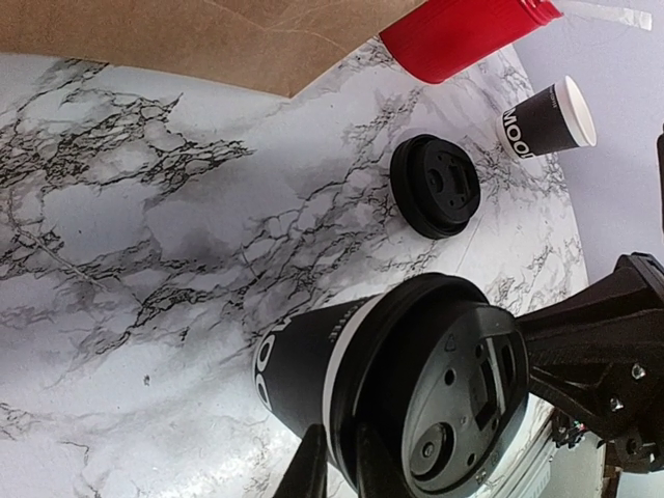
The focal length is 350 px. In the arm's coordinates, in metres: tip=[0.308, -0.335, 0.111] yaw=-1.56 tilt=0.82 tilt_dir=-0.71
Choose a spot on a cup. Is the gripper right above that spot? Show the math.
Cup: at (301, 363)
Spot straight below the gripper: (341, 437)
Gap right in the image ≈ 0.005 m, ignoring height (the point only appears left of the landing spot because of the viewpoint)
Gap up in the image ≈ 0.018 m
Image right, in the arm's axes = (cos(yaw), sin(yaw)) = (cos(-1.56), sin(-1.56)) = (0.011, -1.000)
Image up, in the arm's axes = (-sin(yaw), cos(yaw)) = (1.000, 0.011)
Move = gap right × image right + gap up × image up = 0.005 × (0.011, -1.000) + 0.018 × (1.000, 0.011) = (0.018, -0.005) m
Goal = tip + move = (0.308, -0.335) + (0.018, -0.005) = (0.326, -0.340) m
Length of the move = √(0.018² + (-0.005)²) = 0.019 m
Lined up (within 0.02 m)? 0.019 < 0.02, so yes
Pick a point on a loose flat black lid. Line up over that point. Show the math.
Loose flat black lid: at (436, 187)
Spot straight below the gripper: (341, 437)
Gap right in the image ≈ 0.151 m
Gap up in the image ≈ 0.129 m
Image right, in the arm's axes = (cos(yaw), sin(yaw)) = (cos(-1.56), sin(-1.56)) = (0.011, -1.000)
Image up, in the arm's axes = (-sin(yaw), cos(yaw)) = (1.000, 0.011)
Move = gap right × image right + gap up × image up = 0.151 × (0.011, -1.000) + 0.129 × (1.000, 0.011) = (0.131, -0.150) m
Goal = tip + move = (0.308, -0.335) + (0.131, -0.150) = (0.439, -0.485) m
Length of the move = √(0.131² + (-0.150)²) = 0.199 m
Lined up to begin with (within 0.02 m)? 0.199 ≥ 0.02, so no
